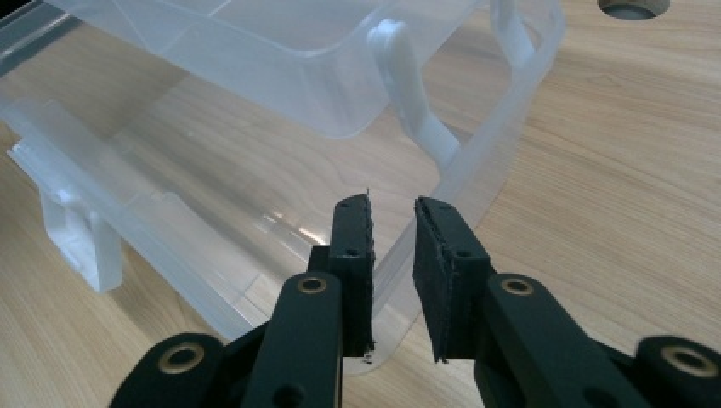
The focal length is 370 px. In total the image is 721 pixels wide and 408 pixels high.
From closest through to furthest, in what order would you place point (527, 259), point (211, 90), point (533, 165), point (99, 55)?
point (527, 259)
point (533, 165)
point (211, 90)
point (99, 55)

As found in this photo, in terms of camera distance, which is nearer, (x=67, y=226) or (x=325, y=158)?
(x=67, y=226)

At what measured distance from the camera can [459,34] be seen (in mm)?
315

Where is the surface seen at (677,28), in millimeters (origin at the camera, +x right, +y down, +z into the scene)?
(239, -132, 277)

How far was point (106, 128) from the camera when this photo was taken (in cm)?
33.6

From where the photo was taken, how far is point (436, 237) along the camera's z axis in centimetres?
8.5

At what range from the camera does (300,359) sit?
5.3 centimetres

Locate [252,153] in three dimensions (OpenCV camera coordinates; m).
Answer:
(-0.082, -0.038, 0.283)

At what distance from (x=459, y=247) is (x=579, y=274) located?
5.99 inches

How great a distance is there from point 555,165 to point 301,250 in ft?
0.550

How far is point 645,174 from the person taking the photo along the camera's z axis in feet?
0.714

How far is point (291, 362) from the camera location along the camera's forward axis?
0.053 m

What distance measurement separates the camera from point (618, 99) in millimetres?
251

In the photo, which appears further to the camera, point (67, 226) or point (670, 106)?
point (670, 106)

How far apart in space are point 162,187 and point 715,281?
0.344 meters

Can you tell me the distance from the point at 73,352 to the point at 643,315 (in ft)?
1.030

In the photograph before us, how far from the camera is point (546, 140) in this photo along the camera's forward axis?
0.243m
